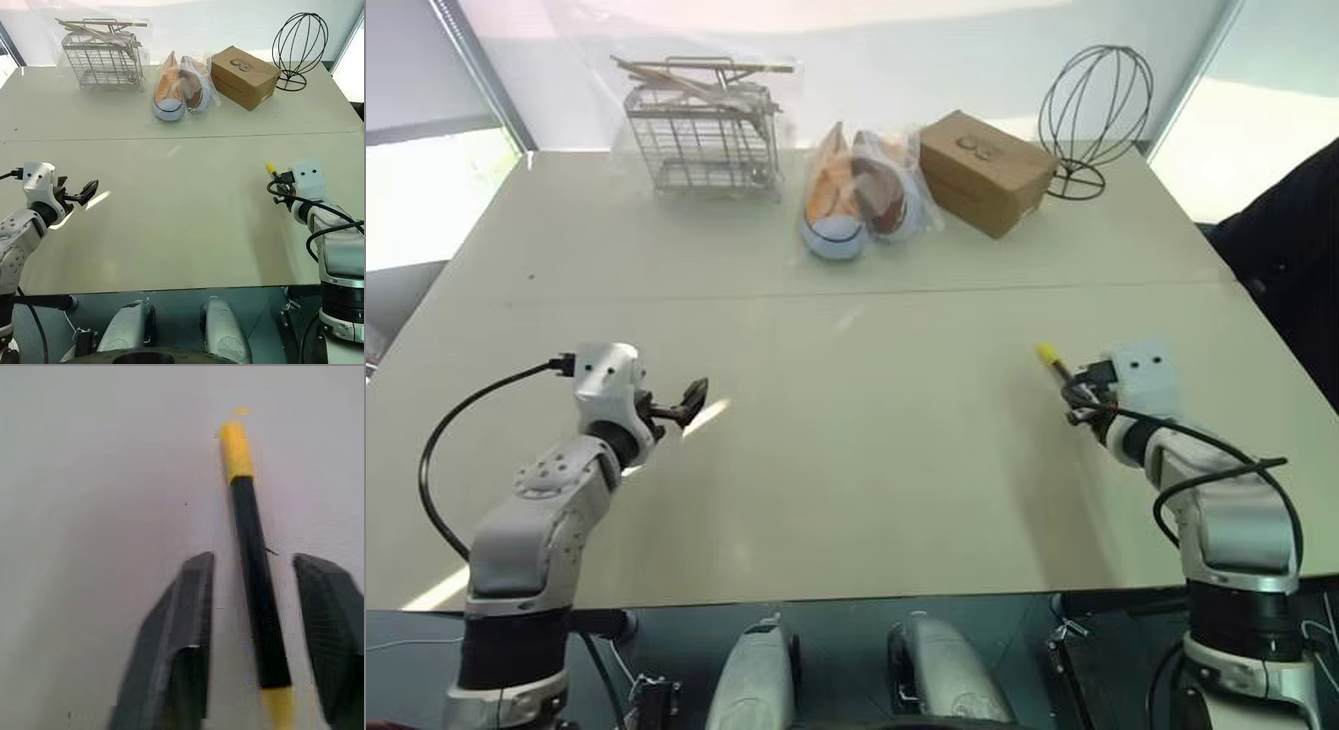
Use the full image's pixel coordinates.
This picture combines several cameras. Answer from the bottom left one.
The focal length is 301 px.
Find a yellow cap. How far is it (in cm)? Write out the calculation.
Location: (234, 449)
Edges: (221, 454), (249, 448)
Span in pixels = sqrt((249 - 221)^2 + (454 - 448)^2) = 29 px
True span: about 1.3 cm
Depth = focal length * true span / span in pixels = 301 * 1.3 / 29 = 13.5 cm
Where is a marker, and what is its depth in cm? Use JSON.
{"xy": [255, 593], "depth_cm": 10.5}
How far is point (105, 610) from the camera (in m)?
0.112
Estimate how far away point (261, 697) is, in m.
0.102
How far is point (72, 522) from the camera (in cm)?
12.4
